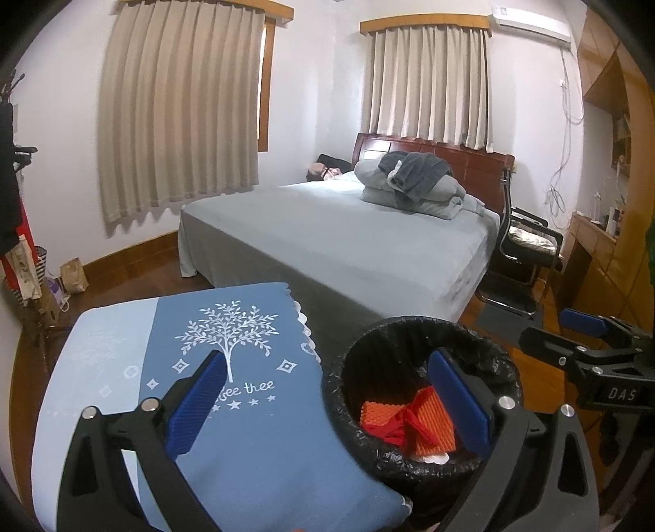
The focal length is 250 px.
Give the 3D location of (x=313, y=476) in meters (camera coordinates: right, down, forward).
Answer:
(-0.017, 0.237, 0.233)

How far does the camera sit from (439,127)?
1952mm

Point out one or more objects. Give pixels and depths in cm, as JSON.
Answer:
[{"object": "black chair", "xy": [524, 254], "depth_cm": 121.0}, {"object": "grey sheet", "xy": [348, 237], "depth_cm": 102.5}, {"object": "blue tree-print cloth", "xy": [229, 450], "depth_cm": 25.0}, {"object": "black liner", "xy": [414, 340], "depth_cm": 47.9}]

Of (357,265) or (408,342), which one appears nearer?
(408,342)

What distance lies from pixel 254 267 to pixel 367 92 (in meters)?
2.525

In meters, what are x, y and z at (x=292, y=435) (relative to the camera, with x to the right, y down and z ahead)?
(-0.045, 0.207, 0.284)

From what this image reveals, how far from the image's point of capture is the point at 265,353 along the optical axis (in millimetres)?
413

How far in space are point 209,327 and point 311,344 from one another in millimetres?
207

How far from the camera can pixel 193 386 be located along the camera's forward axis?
8.3 cm

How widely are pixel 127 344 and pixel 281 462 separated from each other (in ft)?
1.255

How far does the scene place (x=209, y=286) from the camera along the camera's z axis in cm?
150.7

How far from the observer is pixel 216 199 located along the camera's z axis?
5.103 ft

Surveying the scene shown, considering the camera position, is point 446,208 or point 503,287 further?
point 503,287

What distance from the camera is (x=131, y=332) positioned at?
1.329 feet

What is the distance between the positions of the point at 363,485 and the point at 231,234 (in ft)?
3.651

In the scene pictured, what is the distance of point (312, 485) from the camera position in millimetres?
222

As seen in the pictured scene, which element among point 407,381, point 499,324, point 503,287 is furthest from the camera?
point 503,287

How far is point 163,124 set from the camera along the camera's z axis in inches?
55.89
